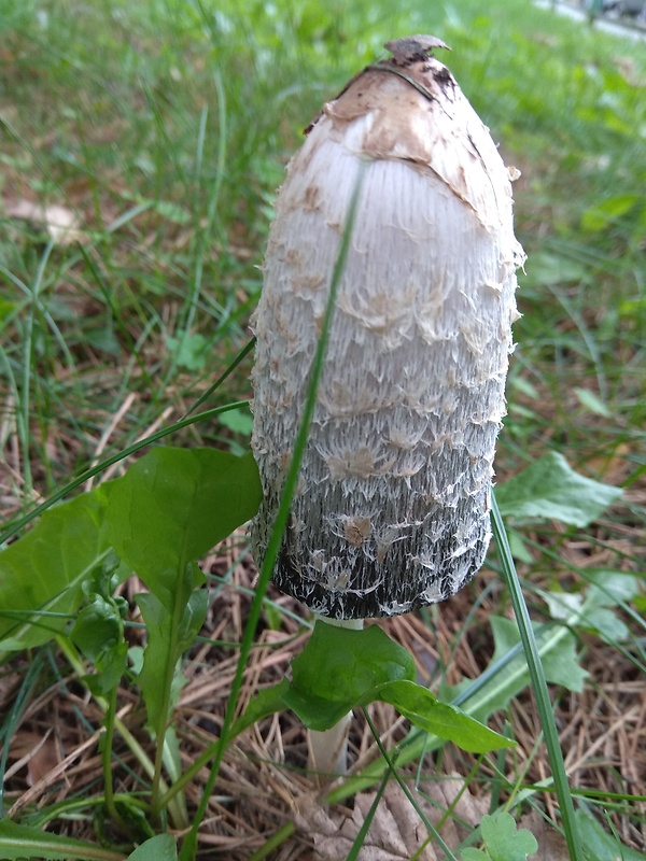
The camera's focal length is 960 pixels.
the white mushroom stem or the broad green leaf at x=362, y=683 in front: broad green leaf
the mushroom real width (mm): 46
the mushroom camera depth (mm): 168
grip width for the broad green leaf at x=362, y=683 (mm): 22
